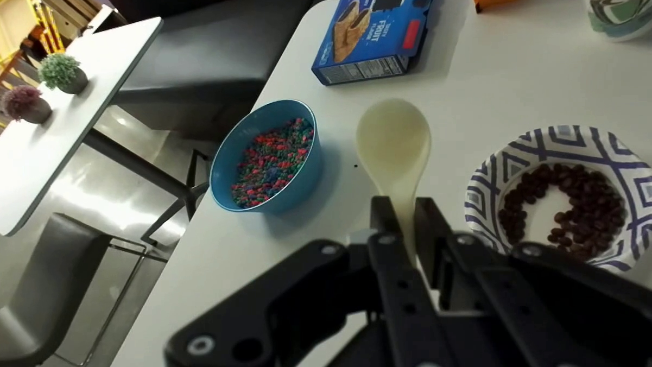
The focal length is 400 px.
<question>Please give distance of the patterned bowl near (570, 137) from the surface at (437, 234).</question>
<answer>Looks like 11.6 inches.</answer>
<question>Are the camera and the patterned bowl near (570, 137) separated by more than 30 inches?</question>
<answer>No</answer>
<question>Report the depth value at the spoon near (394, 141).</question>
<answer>Roughly 7.5 inches.</answer>
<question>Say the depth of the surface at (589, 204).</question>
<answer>I'd estimate 13.6 inches.</answer>
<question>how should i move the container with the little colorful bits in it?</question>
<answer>keep it level and move it slowly so the bits don't spill out.</answer>
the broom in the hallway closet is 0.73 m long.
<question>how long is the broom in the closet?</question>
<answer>0.73 m</answer>
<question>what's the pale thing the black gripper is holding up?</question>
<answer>a spoon</answer>
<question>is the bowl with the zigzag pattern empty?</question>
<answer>no, it has small dark brown pieces in it.</answer>
